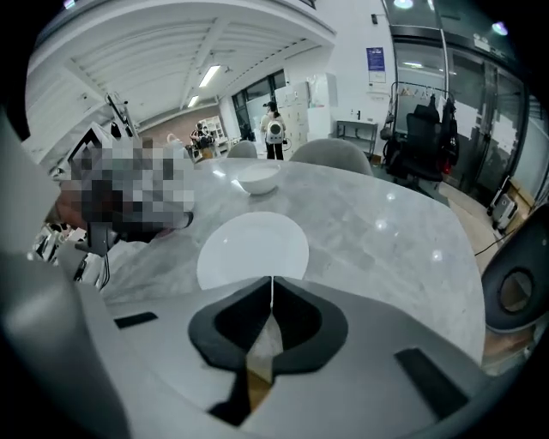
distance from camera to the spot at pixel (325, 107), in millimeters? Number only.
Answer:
1892
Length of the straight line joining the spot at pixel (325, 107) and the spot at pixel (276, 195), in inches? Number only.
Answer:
105.4
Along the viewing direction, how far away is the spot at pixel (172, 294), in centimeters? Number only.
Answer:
13.8
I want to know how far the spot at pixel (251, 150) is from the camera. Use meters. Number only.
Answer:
0.556
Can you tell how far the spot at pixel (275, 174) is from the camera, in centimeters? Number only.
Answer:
24.9
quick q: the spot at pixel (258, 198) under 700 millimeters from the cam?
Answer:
yep
